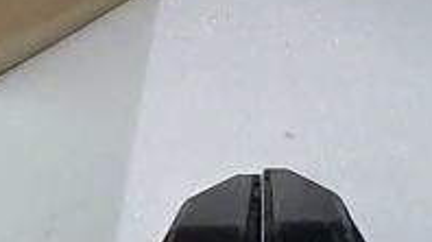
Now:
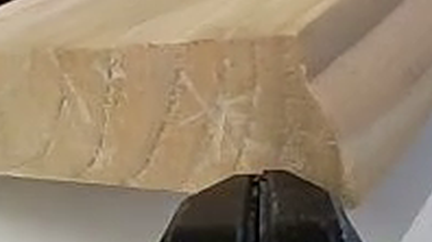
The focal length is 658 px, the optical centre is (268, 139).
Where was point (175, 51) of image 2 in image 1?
moved
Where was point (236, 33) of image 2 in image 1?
moved
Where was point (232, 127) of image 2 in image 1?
moved
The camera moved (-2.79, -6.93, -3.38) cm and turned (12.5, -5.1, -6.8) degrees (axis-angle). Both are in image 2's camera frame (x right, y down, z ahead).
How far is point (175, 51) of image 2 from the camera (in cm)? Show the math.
Match in image 1: it moved, so can't triangulate
Depth by eye ≈ 10.0 cm
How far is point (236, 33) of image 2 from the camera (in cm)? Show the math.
Match in image 1: it moved, so can't triangulate
Depth by eye ≈ 9.6 cm
